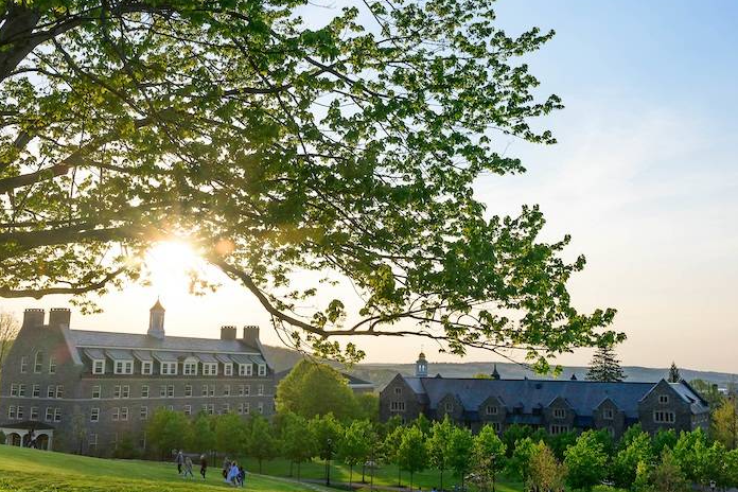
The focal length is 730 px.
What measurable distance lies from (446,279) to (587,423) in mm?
76169

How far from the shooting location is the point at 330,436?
209 ft

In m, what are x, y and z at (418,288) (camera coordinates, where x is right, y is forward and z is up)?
(0.67, 9.84, -0.57)

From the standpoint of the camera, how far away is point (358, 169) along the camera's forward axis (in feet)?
30.0

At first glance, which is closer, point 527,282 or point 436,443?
point 527,282

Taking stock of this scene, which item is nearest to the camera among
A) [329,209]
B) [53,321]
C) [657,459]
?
[329,209]

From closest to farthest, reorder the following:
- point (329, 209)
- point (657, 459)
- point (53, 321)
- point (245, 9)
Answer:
1. point (245, 9)
2. point (329, 209)
3. point (657, 459)
4. point (53, 321)

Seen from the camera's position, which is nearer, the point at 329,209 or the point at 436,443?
the point at 329,209

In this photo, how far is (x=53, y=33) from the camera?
35.0ft

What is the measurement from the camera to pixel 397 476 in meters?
71.5

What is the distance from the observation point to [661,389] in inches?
3046

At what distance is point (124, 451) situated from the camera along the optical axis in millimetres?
67681

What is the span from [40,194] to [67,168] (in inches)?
58.9

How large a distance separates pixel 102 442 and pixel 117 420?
252cm

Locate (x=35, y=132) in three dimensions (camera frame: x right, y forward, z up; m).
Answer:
(-6.05, 13.25, 2.08)

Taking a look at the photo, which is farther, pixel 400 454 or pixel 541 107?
pixel 400 454

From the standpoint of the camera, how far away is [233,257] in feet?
37.5

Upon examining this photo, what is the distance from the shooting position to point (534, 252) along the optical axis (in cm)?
956

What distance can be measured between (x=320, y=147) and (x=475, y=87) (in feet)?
9.31

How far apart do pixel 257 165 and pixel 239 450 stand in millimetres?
60345

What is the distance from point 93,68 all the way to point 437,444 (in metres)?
55.0

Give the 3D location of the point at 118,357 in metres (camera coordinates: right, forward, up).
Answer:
(-24.69, 72.45, -10.98)

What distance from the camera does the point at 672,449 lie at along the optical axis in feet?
195
